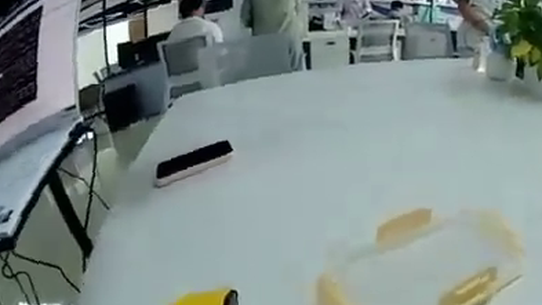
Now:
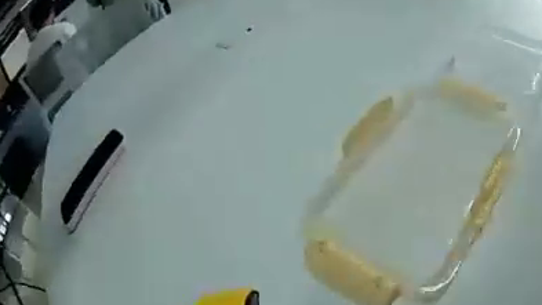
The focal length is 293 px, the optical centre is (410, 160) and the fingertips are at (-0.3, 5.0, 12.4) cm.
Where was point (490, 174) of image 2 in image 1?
[466, 285]
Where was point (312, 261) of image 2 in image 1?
[316, 291]
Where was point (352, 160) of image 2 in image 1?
[381, 245]
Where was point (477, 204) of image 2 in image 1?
[445, 303]
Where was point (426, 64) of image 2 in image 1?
[484, 195]
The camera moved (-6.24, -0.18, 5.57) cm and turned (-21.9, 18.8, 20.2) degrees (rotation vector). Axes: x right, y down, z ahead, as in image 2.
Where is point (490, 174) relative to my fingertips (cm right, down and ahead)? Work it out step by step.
In image 1: (466, 285)
Lens distortion: too large to triangulate
Depth ≈ 21.0 cm
Right of the camera ≈ 5.9 cm
Down from the camera ≈ 1.1 cm
Offset = (right, down, depth) - fingertips = (5.9, 1.1, 21.0) - (-0.3, 5.0, 12.4) = (6.2, -3.9, 8.6) cm
Between the fingers? no
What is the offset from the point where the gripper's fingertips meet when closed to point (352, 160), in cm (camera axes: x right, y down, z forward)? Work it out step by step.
In image 1: (381, 245)
Lens distortion: small
Corrected for the turn = (381, 245) rotated by (21.9, -18.8, -20.2) degrees = (295, 156)
Shift in x = 295 - 352 = -57 px
Pixels from centre = 295 - 410 = -115 px
Depth = (focal length · move right - pixels from centre · move ahead) / shift = (293 · (-6.24) - (-115) · 5.57) / (-57) = (-1828.32 - (-640.55)) / (-57) = -1187.77 / (-57) = 20.8 cm
Right of the camera = (x - centre x) · depth / focal length = (352 - 410) · 20.8 / 293 = -4.1 cm
Down from the camera = (y - centre y) · depth / focal length = (160 - 160) · 20.8 / 293 = 0.0 cm
Offset = (right, down, depth) - fingertips = (-4.1, 0.0, 20.8) - (-0.3, 5.0, 12.4) = (-3.8, -5.0, 8.4) cm
Between the fingers? no
